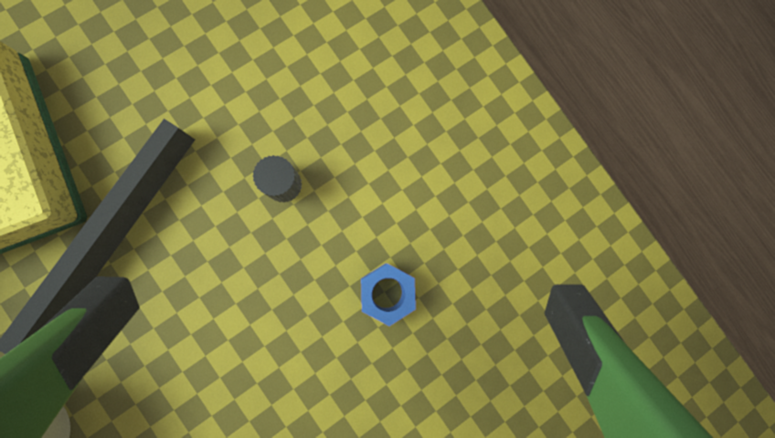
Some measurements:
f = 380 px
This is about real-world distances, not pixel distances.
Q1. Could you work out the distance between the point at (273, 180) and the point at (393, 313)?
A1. 3 inches

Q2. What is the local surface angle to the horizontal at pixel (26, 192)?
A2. 0°

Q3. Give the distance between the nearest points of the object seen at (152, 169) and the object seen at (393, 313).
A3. 4 inches

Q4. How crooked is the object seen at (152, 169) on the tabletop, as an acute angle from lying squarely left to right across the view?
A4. 58°

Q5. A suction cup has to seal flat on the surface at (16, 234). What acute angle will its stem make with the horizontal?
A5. 1°

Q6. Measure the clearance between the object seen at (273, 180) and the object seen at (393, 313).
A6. 2 inches

